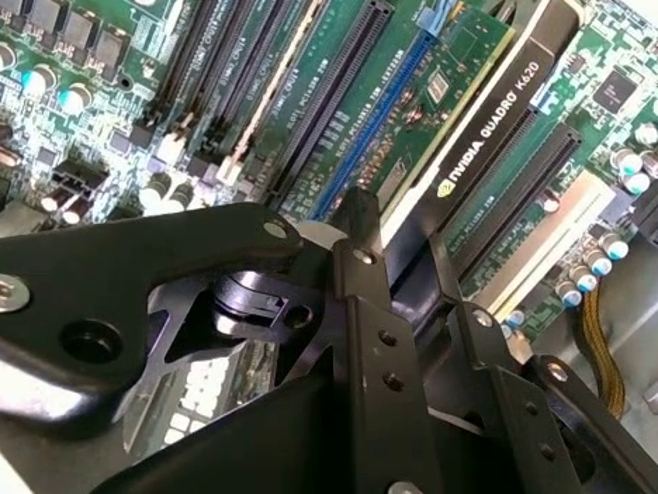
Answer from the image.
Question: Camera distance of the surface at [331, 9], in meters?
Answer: 0.183

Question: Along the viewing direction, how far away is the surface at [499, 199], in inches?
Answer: 8.3

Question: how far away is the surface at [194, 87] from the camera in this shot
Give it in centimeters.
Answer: 19.6

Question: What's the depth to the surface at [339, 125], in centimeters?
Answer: 20.1

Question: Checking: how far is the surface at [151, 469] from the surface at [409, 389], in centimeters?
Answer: 3.7

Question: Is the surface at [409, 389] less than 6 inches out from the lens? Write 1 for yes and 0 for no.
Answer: 1

